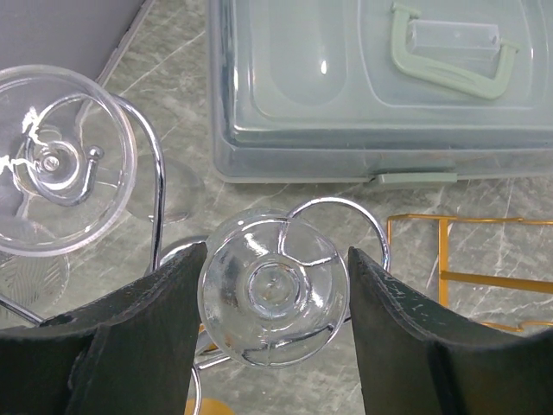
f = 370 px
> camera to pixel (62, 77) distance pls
about 6 in
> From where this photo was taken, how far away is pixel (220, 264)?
about 5 in
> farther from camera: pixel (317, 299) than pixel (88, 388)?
yep
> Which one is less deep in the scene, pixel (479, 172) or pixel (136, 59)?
pixel (479, 172)
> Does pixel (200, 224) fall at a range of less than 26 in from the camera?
yep
